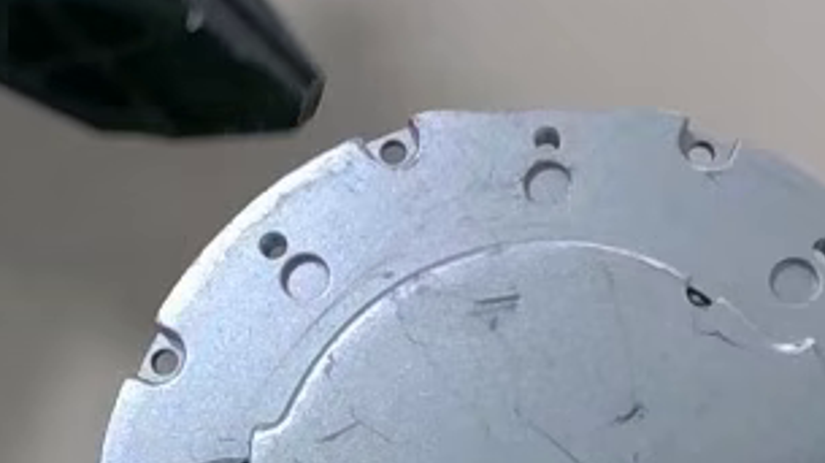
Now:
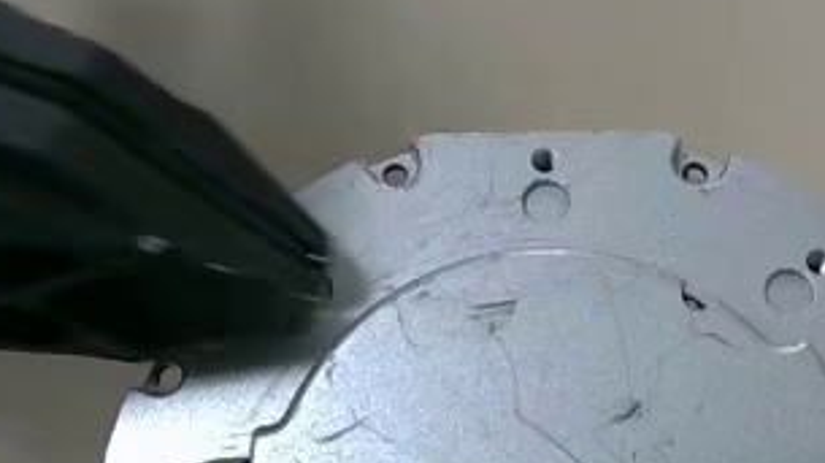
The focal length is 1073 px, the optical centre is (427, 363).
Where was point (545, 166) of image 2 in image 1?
moved
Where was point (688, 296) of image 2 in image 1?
moved
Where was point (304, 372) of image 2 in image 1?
moved
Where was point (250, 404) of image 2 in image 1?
moved
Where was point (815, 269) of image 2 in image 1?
moved
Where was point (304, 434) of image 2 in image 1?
moved
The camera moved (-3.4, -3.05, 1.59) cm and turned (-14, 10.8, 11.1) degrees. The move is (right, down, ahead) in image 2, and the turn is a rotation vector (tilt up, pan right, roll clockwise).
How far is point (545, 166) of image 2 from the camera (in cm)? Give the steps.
Match in image 1: it moved, so can't triangulate
Estimated depth ≈ 10.6 cm
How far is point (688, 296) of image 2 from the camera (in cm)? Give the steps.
Match in image 1: it moved, so can't triangulate
Estimated depth ≈ 10.1 cm
